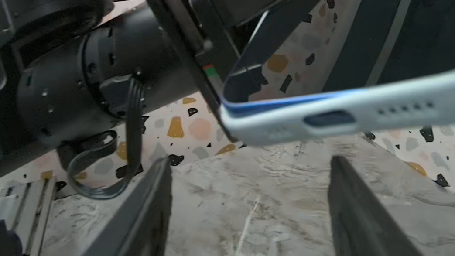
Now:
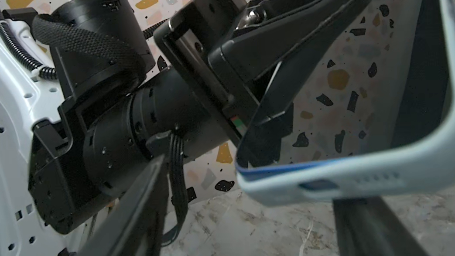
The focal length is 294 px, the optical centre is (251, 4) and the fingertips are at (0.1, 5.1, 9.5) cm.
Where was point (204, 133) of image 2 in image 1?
[170, 81]
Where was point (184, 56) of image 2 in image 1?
out of view
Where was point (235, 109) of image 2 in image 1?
[210, 57]
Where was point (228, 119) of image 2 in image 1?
[200, 67]
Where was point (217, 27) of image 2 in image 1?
out of view
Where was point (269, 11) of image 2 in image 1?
out of view
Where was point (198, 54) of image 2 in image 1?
out of view
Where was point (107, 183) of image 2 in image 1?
[44, 129]
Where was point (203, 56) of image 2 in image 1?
out of view
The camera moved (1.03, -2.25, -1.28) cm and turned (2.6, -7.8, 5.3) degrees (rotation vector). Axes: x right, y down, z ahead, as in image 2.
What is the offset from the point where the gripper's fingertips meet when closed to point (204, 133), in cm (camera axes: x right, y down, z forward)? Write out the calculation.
In image 1: (170, 81)
Lens distortion: small, but non-square pixels can throw off triangulation
Estimated depth ~ 16.3 cm
Right of the camera ~ -2.6 cm
Down from the camera ~ 6.7 cm
From the fingertips = (right, down, depth) - fingertips = (-2.6, 6.7, 16.3) - (0.1, 5.1, 9.5) = (-2.7, 1.6, 6.8) cm
Between the fingers? no
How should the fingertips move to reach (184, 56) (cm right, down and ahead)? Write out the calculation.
In image 1: out of view, so can't triangulate
Estimated depth ~ 14.9 cm
Right of the camera = (x - centre x) * depth / focal length = (184 - 251) * 14.9 / 294 = -3.4 cm
Down from the camera = (y - centre y) * depth / focal length = (56 - 4) * 14.9 / 294 = 2.6 cm
From the fingertips = (right, down, depth) - fingertips = (-3.4, 2.6, 14.9) - (0.1, 5.1, 9.5) = (-3.5, -2.5, 5.4) cm
Between the fingers? no
